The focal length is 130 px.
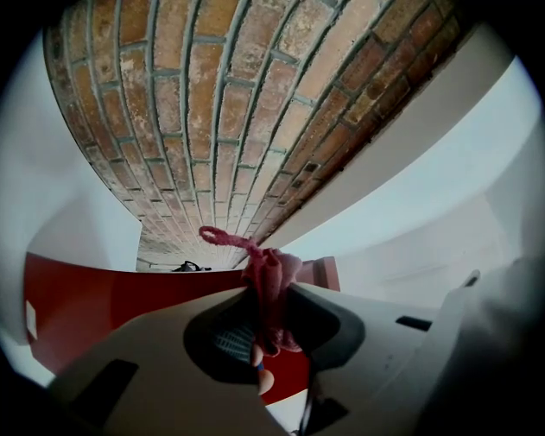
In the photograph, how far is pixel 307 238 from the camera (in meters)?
0.509

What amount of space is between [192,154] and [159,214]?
1.171ft

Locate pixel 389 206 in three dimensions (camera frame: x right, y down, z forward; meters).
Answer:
(0.363, -0.037, 0.325)

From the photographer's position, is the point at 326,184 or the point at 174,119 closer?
the point at 174,119

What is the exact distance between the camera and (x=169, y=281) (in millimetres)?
102

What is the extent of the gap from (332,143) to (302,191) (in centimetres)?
19.8

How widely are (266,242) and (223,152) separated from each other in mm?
632

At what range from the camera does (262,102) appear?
185 mm

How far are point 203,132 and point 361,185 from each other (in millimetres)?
356

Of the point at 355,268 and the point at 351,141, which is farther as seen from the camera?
the point at 355,268

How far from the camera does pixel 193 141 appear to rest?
22.4 centimetres

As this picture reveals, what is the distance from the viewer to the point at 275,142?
268mm

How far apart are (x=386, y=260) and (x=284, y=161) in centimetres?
199.3

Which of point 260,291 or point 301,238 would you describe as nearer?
point 260,291

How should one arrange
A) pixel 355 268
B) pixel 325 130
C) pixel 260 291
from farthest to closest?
pixel 355 268 → pixel 325 130 → pixel 260 291

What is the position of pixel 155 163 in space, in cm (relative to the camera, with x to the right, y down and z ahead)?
(-28.1, -13.4, 24.0)

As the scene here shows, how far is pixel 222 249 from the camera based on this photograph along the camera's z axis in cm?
105.2

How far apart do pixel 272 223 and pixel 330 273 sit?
1.757ft

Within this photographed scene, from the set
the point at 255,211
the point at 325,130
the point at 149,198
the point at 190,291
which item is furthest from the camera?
the point at 255,211

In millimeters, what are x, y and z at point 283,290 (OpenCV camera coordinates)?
(8, 53, 88)

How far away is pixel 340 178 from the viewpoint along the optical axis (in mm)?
322

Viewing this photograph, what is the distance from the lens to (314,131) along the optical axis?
0.824ft

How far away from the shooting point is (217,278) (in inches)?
4.81
